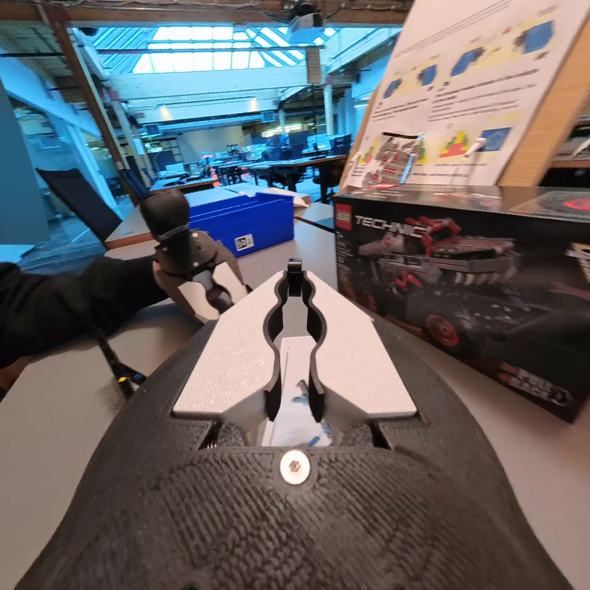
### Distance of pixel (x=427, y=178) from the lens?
33.9cm.

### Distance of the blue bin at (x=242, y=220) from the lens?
53.5cm.

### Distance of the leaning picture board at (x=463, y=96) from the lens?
31.2cm.

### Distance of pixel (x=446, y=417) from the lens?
6.2cm.

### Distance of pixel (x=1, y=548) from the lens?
16.0cm.

